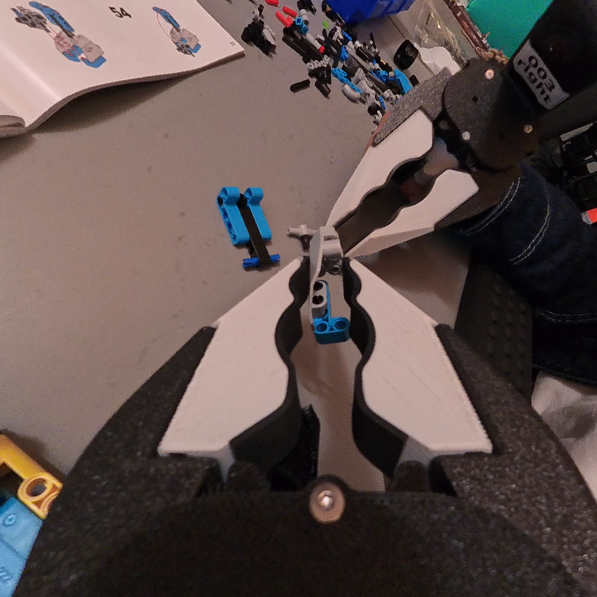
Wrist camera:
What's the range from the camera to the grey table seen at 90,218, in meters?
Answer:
About 0.158 meters.
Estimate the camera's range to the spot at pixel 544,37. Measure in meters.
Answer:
About 0.151 meters.
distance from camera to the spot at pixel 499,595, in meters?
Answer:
About 0.041 meters.
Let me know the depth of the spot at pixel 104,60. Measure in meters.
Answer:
About 0.178 meters.
